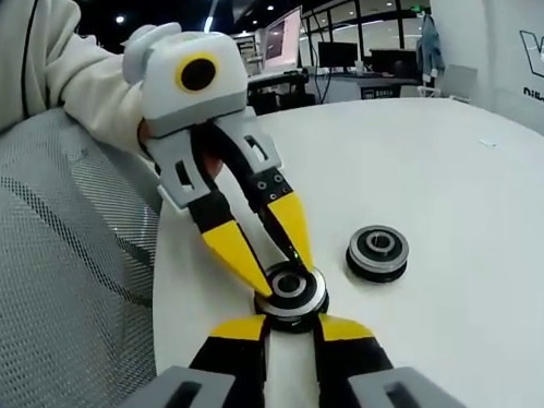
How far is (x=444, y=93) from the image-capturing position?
1652 millimetres

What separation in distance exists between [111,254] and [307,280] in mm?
188

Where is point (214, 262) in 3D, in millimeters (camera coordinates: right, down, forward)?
(-47, 46, 177)

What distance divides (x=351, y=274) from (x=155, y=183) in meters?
0.297

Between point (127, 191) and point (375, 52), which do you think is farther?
point (375, 52)

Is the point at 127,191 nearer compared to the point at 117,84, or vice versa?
the point at 117,84

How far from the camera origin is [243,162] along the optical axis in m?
0.149

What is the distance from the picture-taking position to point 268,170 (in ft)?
0.479

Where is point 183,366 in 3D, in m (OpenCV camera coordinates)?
(-0.054, 0.095, 0.104)

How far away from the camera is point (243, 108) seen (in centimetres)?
16.6

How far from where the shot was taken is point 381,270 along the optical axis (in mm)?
125

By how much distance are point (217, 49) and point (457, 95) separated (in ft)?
8.074

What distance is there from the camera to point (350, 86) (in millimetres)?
1918

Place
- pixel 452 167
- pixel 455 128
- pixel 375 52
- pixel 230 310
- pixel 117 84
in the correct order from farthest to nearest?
pixel 375 52
pixel 455 128
pixel 452 167
pixel 117 84
pixel 230 310

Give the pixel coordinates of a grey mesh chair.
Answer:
[36, 268]

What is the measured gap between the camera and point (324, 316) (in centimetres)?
10.1

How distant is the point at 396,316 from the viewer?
0.362ft

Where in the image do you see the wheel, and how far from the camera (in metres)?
[291, 289], 0.122 metres

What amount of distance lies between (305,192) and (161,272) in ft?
0.531
